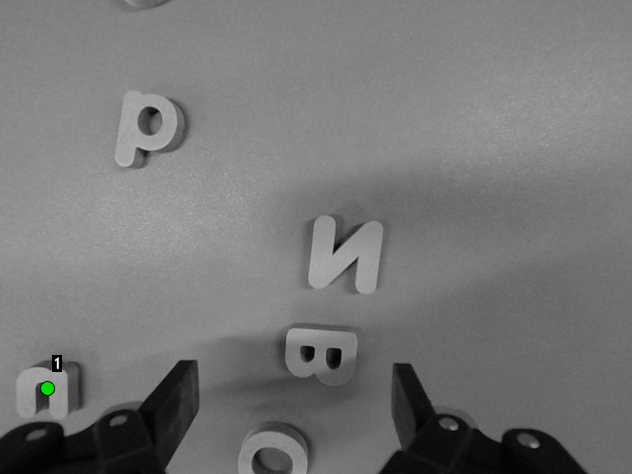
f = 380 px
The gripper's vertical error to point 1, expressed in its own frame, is 0.8 cm down.
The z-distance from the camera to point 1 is 17.8 cm.
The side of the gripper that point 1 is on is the left.
